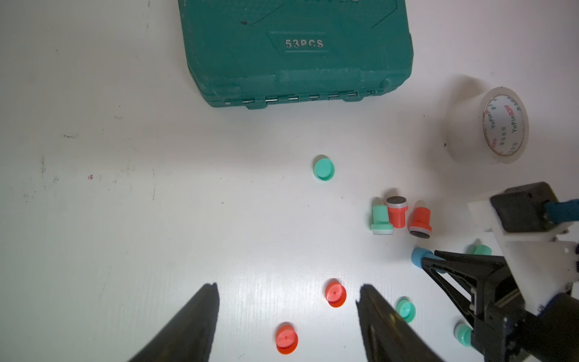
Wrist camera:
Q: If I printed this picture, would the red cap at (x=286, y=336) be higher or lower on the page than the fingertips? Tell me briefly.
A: The red cap at (x=286, y=336) is lower in the picture.
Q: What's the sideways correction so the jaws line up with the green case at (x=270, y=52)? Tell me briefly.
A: 1.8 cm left, approximately.
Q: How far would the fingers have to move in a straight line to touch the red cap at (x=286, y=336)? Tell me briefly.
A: roughly 18.9 cm
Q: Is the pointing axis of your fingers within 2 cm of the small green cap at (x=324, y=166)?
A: No
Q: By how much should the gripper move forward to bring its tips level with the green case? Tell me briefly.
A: Close to 16.1 cm.
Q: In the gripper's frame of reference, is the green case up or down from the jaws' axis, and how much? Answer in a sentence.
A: It's 10.4 cm up.
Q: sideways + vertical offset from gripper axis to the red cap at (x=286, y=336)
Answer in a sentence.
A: Shift 0.3 cm left and 17.4 cm down.
